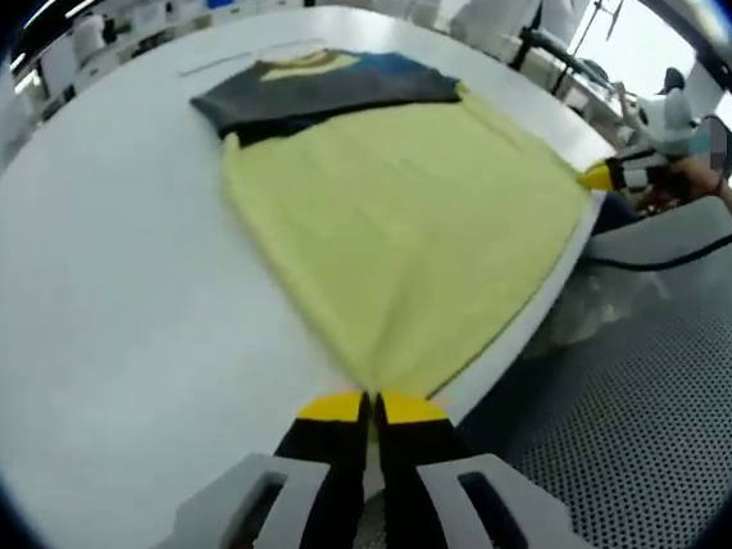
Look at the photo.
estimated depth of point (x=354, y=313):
14.5cm
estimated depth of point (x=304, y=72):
28.0cm
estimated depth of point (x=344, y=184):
18.9cm
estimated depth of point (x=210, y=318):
13.4cm
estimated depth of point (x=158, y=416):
10.3cm
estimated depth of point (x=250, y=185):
17.7cm
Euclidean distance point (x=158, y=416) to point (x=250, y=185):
16.3cm
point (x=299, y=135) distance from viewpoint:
20.8cm
